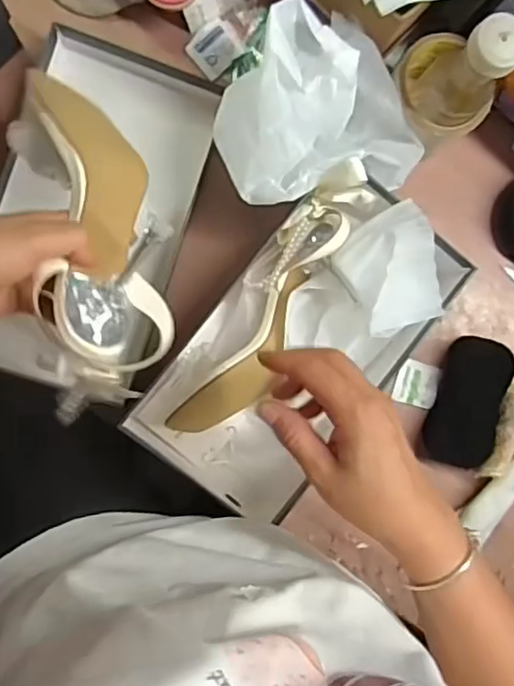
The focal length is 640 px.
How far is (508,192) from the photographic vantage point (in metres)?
0.621

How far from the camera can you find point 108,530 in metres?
0.511

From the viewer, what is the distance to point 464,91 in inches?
19.91

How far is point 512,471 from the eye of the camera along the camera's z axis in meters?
0.618

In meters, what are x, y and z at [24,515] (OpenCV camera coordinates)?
(-0.205, 0.153, 0.575)

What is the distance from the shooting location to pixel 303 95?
487 millimetres

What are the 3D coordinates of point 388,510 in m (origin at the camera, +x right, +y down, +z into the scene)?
(0.078, 0.098, 0.369)

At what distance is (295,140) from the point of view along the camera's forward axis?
1.620ft

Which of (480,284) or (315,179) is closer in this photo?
(315,179)

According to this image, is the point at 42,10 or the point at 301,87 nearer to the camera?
the point at 301,87

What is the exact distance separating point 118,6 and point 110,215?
26.4 centimetres

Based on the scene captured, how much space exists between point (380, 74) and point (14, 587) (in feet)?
1.655

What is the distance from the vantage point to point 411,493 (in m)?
0.371

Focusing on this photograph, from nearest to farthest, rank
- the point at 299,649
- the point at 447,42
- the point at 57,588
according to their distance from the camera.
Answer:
the point at 299,649 → the point at 57,588 → the point at 447,42

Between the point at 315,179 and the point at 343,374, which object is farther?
the point at 315,179

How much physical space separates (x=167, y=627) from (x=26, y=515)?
0.283m

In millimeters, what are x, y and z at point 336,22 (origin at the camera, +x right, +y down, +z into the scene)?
(69, -275, 543)

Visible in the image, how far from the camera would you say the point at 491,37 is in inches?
17.40

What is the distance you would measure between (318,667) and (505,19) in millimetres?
433

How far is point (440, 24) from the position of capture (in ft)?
1.811

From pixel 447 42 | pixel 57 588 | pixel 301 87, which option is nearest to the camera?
pixel 57 588

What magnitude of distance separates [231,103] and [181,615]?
36.8cm

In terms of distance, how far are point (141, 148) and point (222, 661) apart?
1.560 ft
